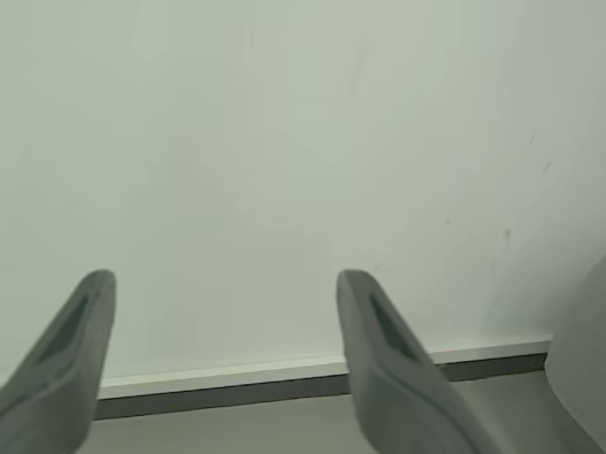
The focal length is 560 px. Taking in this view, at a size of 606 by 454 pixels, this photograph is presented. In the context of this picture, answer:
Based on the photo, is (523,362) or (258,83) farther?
(523,362)

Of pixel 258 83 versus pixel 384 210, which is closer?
pixel 258 83

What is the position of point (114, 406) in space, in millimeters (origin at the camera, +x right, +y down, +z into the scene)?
(-248, 240, 699)

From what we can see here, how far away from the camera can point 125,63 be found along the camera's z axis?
53.4 centimetres

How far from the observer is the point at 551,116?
0.692 meters

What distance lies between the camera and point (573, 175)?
0.738m

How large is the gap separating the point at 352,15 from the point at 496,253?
36.6 centimetres

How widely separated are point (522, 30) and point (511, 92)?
6.6cm

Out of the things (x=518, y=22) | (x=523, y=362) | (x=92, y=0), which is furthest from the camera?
(x=523, y=362)

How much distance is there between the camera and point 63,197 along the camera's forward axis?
569 mm

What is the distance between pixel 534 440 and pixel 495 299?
7.59 inches

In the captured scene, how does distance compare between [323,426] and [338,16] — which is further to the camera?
[323,426]

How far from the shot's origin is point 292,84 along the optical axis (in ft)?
1.938

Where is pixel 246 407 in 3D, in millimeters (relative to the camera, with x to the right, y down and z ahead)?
(-75, 252, 752)

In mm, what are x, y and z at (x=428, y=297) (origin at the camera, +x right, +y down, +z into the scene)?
(167, 95, 761)

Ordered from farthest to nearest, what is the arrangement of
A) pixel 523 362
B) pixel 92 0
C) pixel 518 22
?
pixel 523 362 > pixel 518 22 > pixel 92 0

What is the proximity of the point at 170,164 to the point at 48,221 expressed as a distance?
0.485 ft

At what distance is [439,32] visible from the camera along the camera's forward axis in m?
0.612

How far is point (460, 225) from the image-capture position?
72.6 cm

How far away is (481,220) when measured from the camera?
28.73 inches

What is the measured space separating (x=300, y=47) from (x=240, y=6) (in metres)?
0.073

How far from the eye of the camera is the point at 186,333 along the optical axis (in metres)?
0.683

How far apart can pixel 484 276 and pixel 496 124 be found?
0.678 ft
